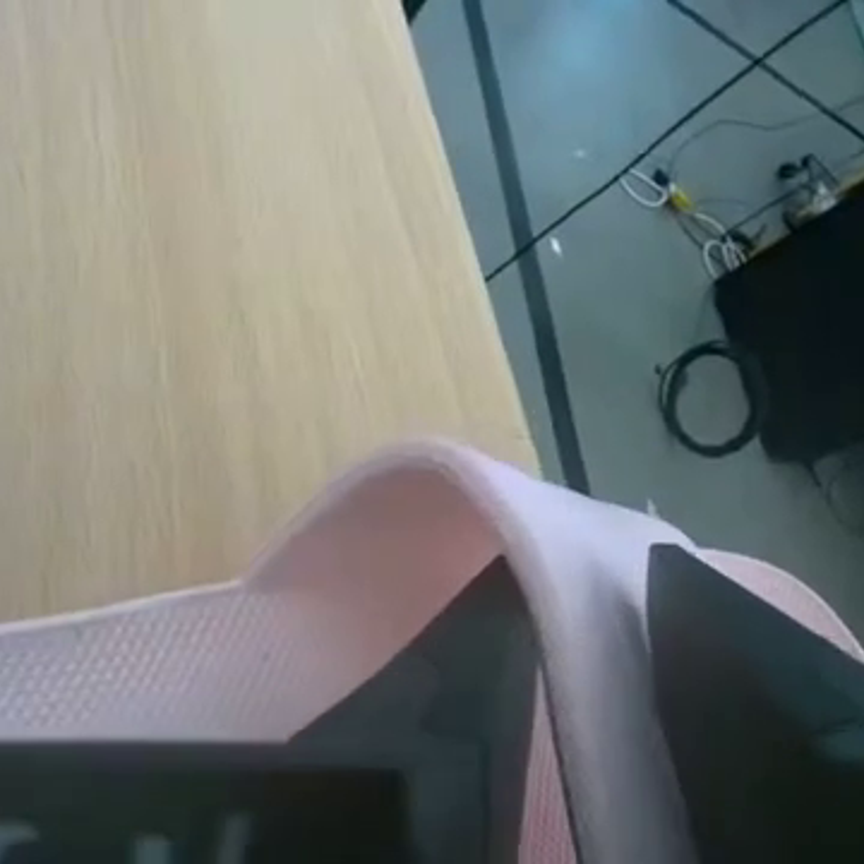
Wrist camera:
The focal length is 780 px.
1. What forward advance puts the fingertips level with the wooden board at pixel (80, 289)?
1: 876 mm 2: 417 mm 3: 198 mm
3
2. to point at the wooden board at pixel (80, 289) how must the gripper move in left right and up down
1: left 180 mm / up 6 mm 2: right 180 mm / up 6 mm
1
